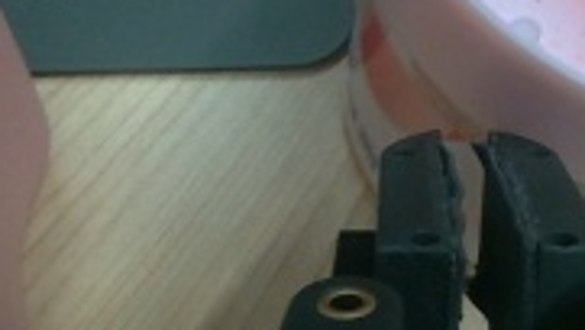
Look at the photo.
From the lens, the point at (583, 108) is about 87 millimetres away.
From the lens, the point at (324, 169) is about 155 millimetres away.
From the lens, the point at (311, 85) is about 165 millimetres away.
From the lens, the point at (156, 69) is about 165 millimetres away.
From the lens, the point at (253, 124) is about 160 millimetres away.
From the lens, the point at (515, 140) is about 90 millimetres away.
